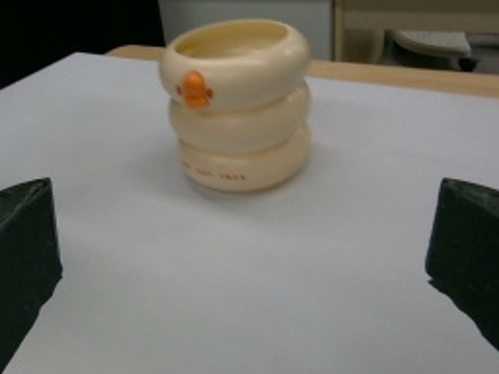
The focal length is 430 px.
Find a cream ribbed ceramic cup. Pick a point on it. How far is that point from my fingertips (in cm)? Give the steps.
Where the fingertips would meet: at (237, 193), depth ≈ 11.2 cm
Cream ribbed ceramic cup: at (238, 106), depth ≈ 26.1 cm
Ahead = object depth − fingertip depth = 26.1 − 11.2 = 14.9 cm
Right of the fingertips ≈ 1.3 cm
Down from the fingertips ≈ -4.5 cm
Straight-line distance = √(ahead² + right² + down²) = √(14.9² + 1.3² + (-4.5)²) = 15.6 cm
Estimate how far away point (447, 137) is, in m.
0.32
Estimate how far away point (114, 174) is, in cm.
35.4
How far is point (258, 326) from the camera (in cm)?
21.4
